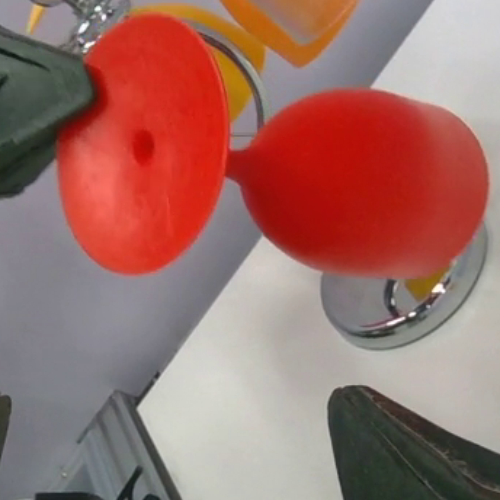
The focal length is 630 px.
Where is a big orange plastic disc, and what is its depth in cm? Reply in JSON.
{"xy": [144, 144], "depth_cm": 18.6}
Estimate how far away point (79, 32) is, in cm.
36.7
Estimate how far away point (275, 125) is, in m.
0.23
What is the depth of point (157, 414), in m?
0.72
